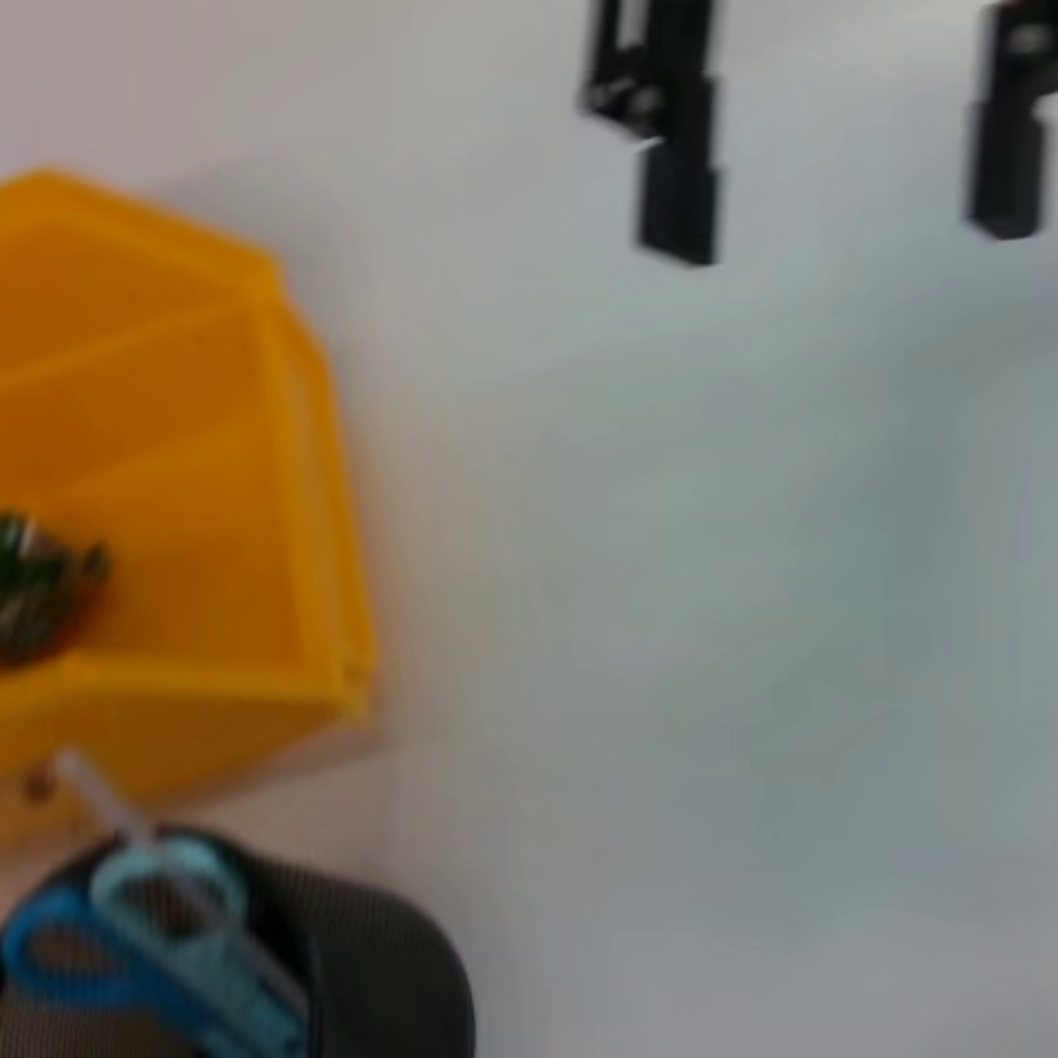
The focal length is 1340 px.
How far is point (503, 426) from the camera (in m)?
0.429
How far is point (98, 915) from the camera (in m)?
0.287
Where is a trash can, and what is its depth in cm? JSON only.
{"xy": [236, 574], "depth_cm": 43.0}
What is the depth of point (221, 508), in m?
0.440
